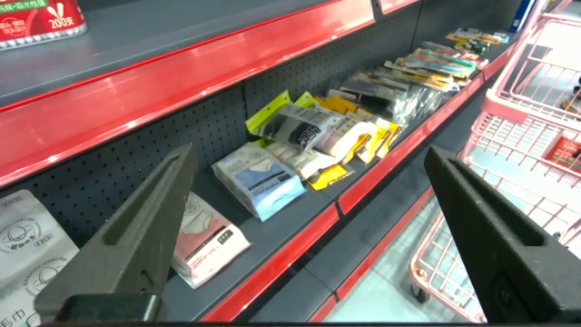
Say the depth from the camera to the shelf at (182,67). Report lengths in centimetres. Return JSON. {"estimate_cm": 23.6}
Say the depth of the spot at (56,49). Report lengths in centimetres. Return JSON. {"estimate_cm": 22.6}
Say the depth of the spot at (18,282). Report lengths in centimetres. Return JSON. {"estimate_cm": 42.4}
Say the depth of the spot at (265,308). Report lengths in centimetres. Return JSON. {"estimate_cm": 85.6}
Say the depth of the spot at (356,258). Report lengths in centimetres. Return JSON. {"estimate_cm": 97.0}
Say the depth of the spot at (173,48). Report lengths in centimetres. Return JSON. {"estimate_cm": 22.9}
